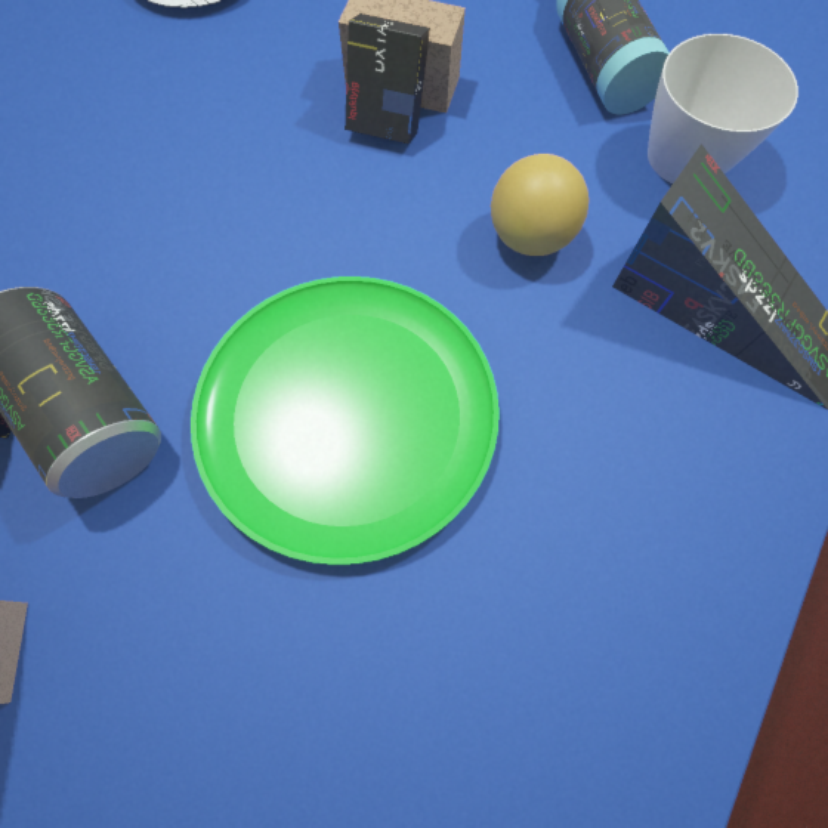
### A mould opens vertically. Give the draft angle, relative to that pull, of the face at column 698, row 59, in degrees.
10

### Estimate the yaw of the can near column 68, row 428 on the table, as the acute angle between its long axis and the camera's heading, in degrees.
40

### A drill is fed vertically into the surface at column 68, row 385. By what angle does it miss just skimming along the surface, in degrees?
69

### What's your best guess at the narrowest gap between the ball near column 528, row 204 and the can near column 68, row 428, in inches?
10

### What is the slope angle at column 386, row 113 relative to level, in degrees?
65

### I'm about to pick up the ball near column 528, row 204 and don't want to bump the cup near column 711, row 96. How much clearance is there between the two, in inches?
3

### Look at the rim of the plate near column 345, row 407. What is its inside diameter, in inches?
7

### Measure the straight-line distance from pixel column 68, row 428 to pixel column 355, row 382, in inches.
7

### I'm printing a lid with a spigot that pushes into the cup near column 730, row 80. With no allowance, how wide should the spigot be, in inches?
4

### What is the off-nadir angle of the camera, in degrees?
21

